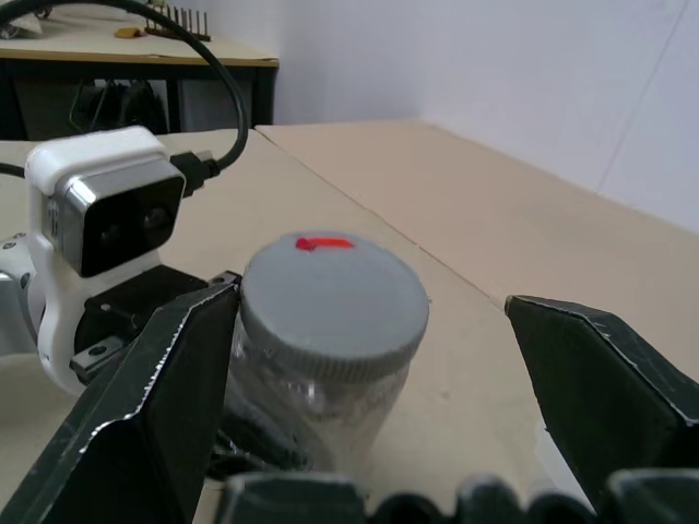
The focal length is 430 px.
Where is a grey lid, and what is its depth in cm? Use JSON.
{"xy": [339, 313], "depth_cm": 10.1}
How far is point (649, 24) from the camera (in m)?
0.568
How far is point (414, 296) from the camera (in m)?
0.112
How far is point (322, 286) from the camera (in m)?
0.108
